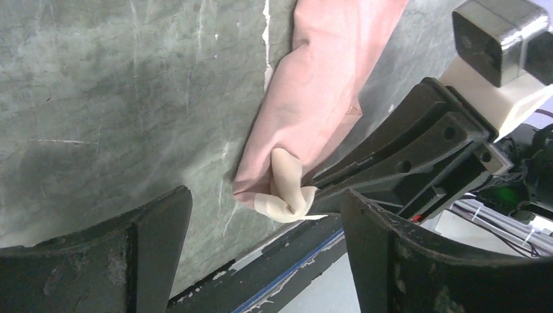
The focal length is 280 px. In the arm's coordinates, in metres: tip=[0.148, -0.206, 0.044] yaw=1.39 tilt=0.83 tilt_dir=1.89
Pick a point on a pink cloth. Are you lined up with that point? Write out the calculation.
Pink cloth: at (310, 113)
Going straight down, the gripper lands at: (224, 164)
Gap right in the picture ≈ 0.059 m
Gap up in the picture ≈ 0.022 m
Picture right, in the arm's axes = (cos(yaw), sin(yaw)) = (cos(1.39), sin(1.39)) = (0.180, 0.984)
Picture up, in the arm's axes = (-sin(yaw), cos(yaw)) = (-0.984, 0.180)
Move = gap right * picture right + gap up * picture up = 0.059 * (0.180, 0.984) + 0.022 * (-0.984, 0.180) = (-0.011, 0.062) m
Goal = tip + move = (0.148, -0.206) + (-0.011, 0.062) = (0.137, -0.144) m
Distance to move = sqrt((-0.011)^2 + 0.062^2) = 0.063 m
Lined up (within 0.02 m)? 0.063 >= 0.02, so no
